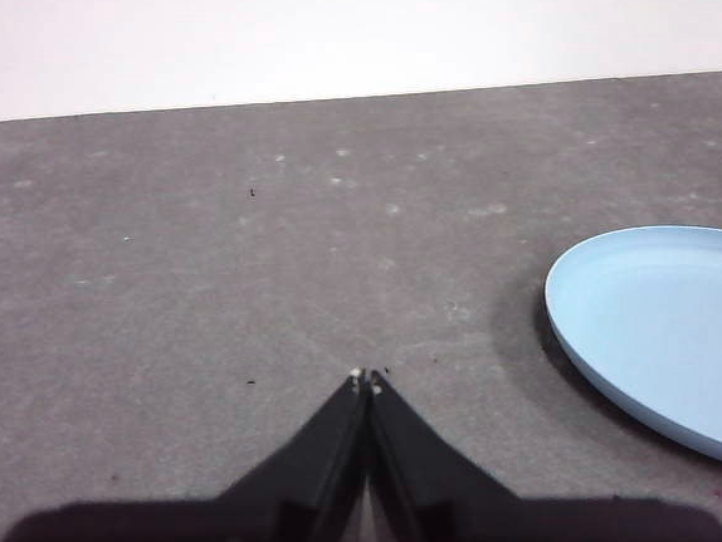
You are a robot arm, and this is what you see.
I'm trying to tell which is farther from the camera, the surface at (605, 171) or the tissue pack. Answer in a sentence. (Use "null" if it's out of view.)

null

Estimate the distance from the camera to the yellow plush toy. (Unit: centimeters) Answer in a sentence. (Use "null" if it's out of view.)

null

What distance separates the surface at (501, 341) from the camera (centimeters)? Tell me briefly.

Roughly 33 cm from the viewpoint.

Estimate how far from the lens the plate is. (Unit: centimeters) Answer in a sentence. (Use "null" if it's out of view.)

The plate sits about 33 cm away.

